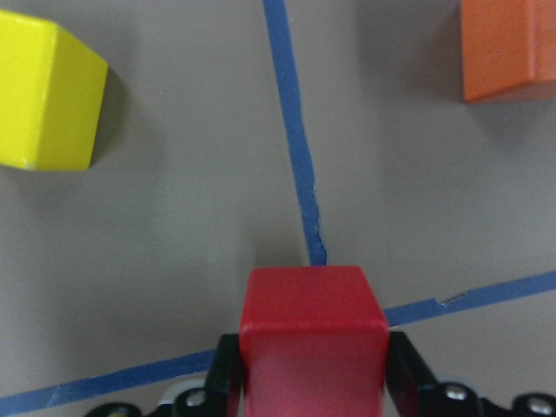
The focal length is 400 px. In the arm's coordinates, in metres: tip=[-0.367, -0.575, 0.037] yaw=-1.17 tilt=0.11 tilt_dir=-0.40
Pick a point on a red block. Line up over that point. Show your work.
Red block: at (314, 339)
Where the gripper would land: (311, 354)
Gap right in the picture ≈ -0.003 m
Gap up in the picture ≈ 0.015 m
Picture right, in the arm's axes = (cos(yaw), sin(yaw)) = (cos(-1.17), sin(-1.17)) = (0.390, -0.921)
Picture up, in the arm's axes = (-sin(yaw), cos(yaw)) = (0.921, 0.390)
Move = gap right × picture right + gap up × picture up = -0.003 × (0.390, -0.921) + 0.015 × (0.921, 0.390) = (0.013, 0.009) m
New position = tip + move = (-0.367, -0.575) + (0.013, 0.009) = (-0.354, -0.566) m
Distance to move = √(0.013² + 0.009²) = 0.016 m
Already lined up (within 0.02 m)? 0.016 < 0.02, so yes
